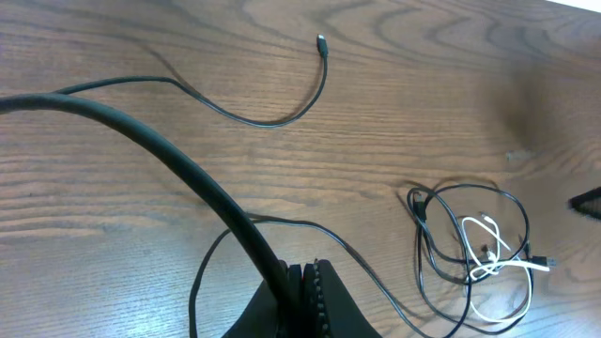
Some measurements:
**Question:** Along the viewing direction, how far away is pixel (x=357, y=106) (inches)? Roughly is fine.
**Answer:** Approximately 17 in.

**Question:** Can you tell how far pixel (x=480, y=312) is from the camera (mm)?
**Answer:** About 489 mm.

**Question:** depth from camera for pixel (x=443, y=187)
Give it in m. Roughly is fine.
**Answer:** The camera is 0.48 m from pixel (x=443, y=187).

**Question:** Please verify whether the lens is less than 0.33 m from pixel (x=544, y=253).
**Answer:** No.

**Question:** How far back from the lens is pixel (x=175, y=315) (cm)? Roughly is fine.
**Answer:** That's 32 cm.

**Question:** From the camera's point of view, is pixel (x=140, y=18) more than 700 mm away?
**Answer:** No.

